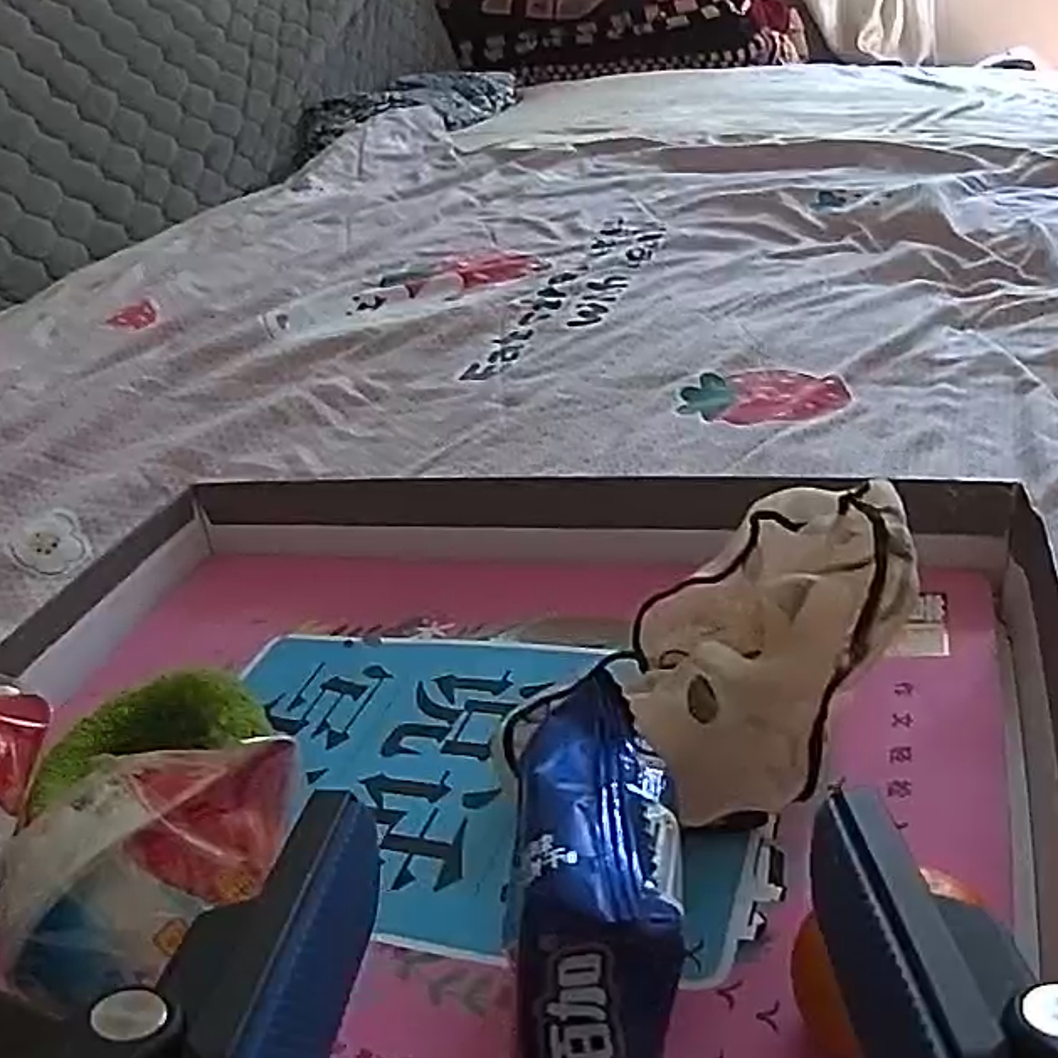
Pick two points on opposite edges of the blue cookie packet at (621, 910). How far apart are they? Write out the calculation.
Physical span ≈ 2.5 cm
Edges: (511, 917), (681, 907)
Apparent span = √((681 - 511)² + (917 - 907)²) = 170 px
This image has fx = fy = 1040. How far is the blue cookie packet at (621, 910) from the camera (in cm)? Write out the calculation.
Distance from the camera = focal length × physical span / apparent span = 1040 × 2.5 / 170 = 15.3 cm
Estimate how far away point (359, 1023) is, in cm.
19.0
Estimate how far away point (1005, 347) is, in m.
0.472
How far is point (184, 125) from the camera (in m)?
1.106
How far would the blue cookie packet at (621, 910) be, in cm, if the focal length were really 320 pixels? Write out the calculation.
Distance from the camera = focal length × physical span / apparent span = 320 × 2.5 / 170 = 4.7 cm
